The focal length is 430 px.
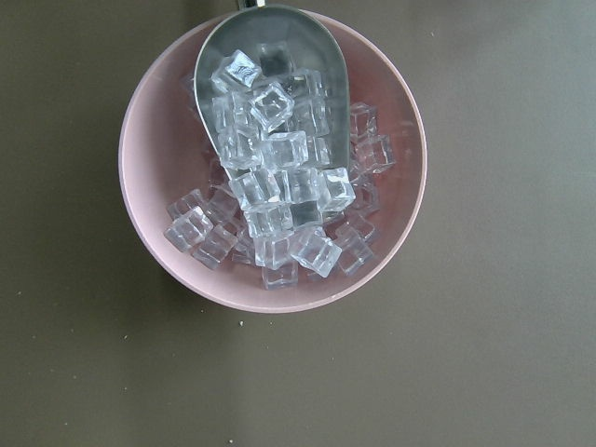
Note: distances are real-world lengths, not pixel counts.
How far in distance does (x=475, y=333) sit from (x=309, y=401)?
15.7 centimetres

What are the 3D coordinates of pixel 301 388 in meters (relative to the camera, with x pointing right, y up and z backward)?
(0.002, -0.144, -0.372)

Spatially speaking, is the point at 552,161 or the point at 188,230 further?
the point at 552,161

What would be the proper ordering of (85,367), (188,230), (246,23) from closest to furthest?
(246,23) → (188,230) → (85,367)

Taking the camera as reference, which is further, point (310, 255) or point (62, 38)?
point (62, 38)

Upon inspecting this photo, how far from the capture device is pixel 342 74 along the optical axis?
0.276 metres

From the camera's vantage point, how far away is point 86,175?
372 mm

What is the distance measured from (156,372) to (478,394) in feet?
0.917

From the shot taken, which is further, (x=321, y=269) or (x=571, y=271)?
(x=571, y=271)

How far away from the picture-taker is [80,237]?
370mm

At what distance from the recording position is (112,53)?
0.377 meters

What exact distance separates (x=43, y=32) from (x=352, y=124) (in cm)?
28.4

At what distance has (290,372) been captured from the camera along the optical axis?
0.372 metres

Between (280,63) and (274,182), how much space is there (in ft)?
0.264

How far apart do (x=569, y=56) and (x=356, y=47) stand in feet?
0.760

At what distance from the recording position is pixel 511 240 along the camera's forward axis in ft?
1.255

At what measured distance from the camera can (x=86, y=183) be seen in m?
0.372

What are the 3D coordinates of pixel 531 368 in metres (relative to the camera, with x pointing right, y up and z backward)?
(0.205, -0.129, -0.379)

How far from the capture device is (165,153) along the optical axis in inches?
12.80

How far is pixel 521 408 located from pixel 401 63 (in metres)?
0.323

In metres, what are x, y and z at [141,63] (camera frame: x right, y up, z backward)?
(-0.139, 0.139, -0.377)

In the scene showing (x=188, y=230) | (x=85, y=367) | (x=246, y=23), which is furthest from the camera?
(x=85, y=367)

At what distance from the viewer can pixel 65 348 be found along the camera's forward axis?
0.367 metres
